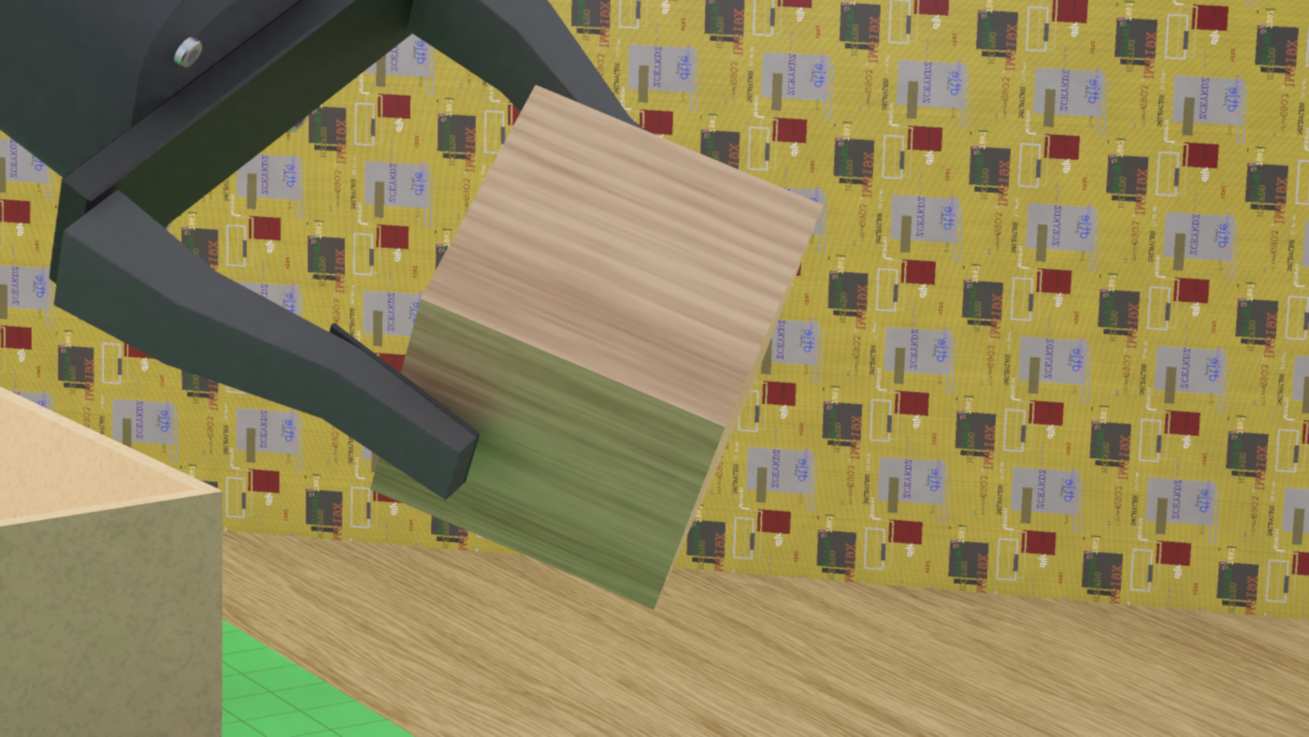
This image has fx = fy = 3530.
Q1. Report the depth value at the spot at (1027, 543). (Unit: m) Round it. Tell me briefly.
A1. Close to 4.5 meters.

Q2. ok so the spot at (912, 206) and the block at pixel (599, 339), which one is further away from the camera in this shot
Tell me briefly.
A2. Farther: the spot at (912, 206)

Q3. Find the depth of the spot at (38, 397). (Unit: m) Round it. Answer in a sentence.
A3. Its depth is about 4.7 meters.

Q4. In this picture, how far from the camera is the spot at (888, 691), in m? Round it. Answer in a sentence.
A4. I'd say 4.1 meters.

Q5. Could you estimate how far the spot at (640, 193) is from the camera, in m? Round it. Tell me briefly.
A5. 0.5 meters or so.

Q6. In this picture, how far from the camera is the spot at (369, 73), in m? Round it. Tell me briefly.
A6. Estimated at 4.5 meters.

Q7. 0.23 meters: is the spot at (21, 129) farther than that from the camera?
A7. Yes.

